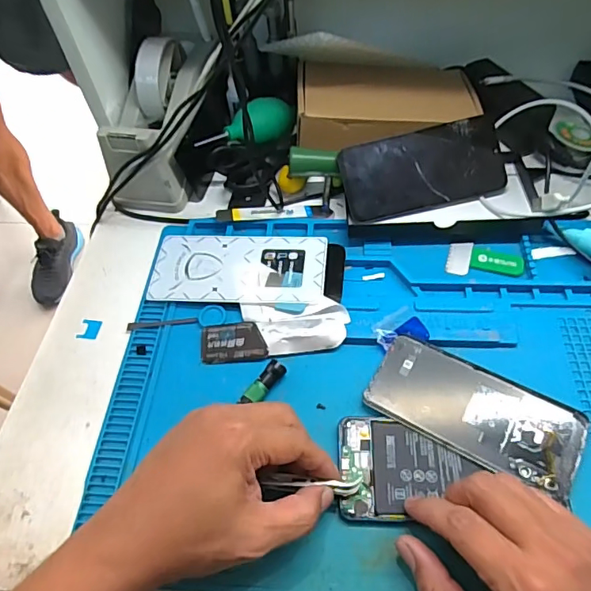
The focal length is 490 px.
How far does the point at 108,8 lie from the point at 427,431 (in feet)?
1.628

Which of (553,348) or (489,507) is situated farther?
(553,348)

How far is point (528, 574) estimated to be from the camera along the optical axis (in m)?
0.242

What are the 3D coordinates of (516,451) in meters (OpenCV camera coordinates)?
(0.154, 0.109, 0.340)

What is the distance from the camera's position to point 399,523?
32.3cm

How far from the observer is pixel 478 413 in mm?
357

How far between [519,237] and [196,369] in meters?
0.317

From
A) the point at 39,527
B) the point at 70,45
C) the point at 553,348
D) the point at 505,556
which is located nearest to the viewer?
the point at 505,556

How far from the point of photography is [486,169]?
18.68 inches

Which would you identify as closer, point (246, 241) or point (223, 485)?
point (223, 485)

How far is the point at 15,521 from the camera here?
1.144 feet

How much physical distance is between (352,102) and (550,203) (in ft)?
0.712

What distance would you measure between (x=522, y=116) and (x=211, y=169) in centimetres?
33.5

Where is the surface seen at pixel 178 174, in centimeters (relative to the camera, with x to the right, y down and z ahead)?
(-11.9, -12.3, 49.6)

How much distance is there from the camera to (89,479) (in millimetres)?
358

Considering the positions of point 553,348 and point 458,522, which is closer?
point 458,522

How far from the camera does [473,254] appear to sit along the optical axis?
45.2cm

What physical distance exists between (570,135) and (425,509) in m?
0.410

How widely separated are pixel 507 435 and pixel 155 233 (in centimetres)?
36.9

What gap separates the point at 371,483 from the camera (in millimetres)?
338

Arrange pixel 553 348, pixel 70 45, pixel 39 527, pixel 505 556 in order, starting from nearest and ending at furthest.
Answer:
pixel 505 556 < pixel 39 527 < pixel 553 348 < pixel 70 45

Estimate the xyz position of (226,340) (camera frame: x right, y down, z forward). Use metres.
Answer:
(-0.058, 0.038, 0.412)

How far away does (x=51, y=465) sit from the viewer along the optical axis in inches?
14.60
